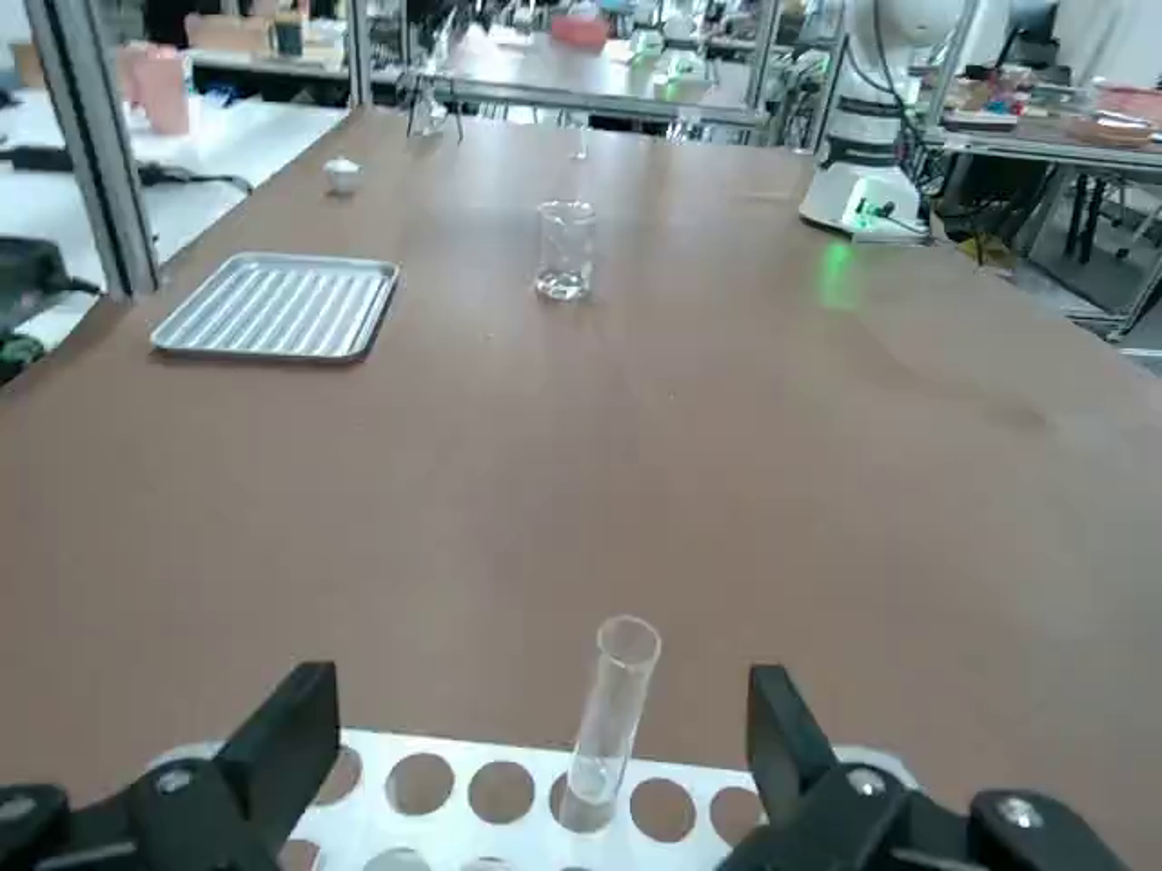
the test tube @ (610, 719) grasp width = 0.7 inches
